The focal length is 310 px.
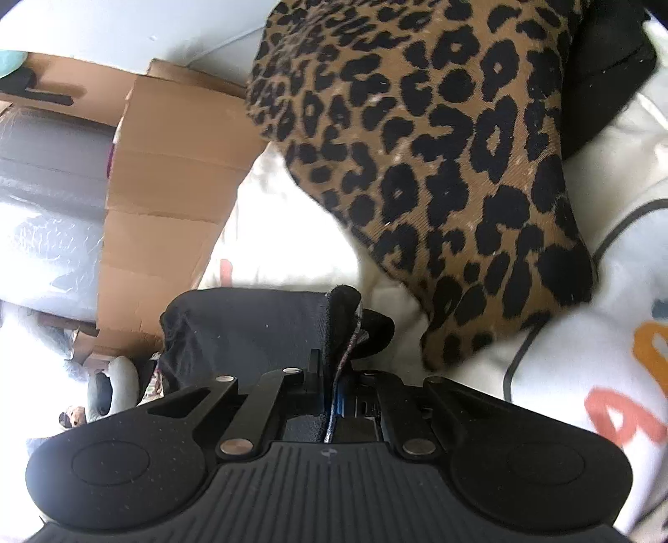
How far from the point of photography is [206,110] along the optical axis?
31.6 centimetres

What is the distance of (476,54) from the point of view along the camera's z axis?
0.10m

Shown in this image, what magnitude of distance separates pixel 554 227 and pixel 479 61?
0.256 ft

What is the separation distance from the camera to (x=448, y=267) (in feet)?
0.47

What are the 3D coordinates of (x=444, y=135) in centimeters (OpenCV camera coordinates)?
(5.1, -6.5, 12.0)

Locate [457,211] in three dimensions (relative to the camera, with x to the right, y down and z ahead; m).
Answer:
(0.058, -0.032, 0.131)

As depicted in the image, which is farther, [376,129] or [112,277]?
[112,277]

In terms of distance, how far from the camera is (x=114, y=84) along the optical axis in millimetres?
448

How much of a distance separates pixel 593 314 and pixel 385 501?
107 millimetres

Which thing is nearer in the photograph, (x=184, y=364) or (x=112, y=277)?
(x=184, y=364)

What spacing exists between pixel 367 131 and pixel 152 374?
850 millimetres

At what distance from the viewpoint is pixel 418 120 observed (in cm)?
12.4

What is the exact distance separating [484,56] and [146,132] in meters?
0.37

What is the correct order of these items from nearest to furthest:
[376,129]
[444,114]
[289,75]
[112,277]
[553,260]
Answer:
[553,260]
[444,114]
[376,129]
[289,75]
[112,277]

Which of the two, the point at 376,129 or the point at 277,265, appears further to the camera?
the point at 277,265

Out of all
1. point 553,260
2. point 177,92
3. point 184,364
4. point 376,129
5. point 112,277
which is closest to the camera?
point 553,260

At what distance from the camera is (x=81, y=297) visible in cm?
60.9

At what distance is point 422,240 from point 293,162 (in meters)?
0.09

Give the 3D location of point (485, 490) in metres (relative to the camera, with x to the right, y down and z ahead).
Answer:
(0.027, 0.037, 0.040)

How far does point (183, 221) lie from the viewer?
0.46 meters

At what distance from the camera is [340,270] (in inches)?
8.44

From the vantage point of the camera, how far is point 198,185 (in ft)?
1.36

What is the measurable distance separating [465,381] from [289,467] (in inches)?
4.33
